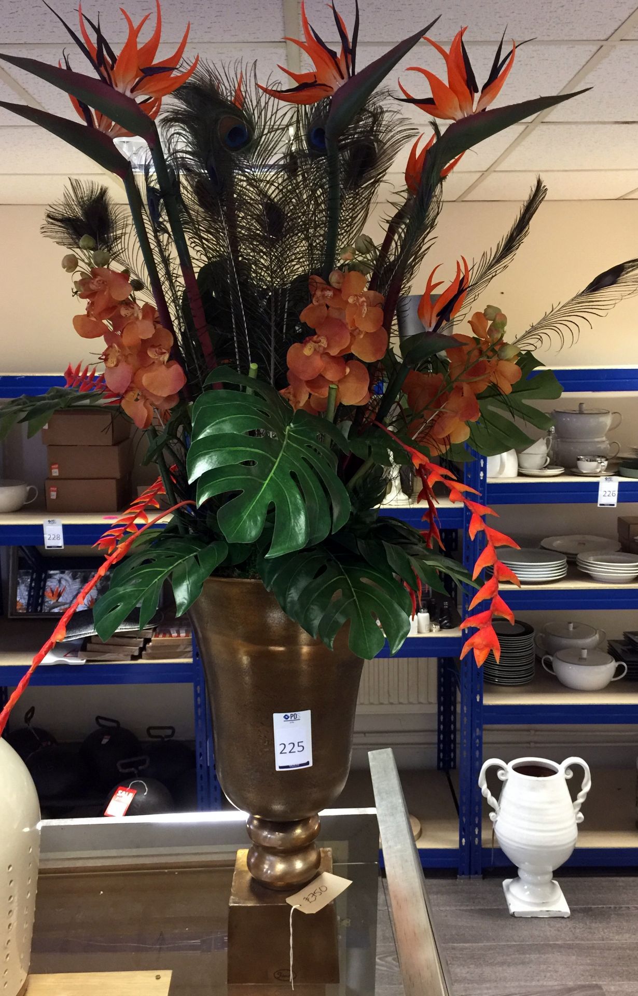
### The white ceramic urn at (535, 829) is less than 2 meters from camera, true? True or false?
false

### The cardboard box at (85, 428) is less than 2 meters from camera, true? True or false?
false

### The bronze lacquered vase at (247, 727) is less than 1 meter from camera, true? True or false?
false

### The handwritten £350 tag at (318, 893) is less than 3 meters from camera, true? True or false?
true

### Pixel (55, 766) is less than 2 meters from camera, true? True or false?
false

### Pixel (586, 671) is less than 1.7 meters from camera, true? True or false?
false

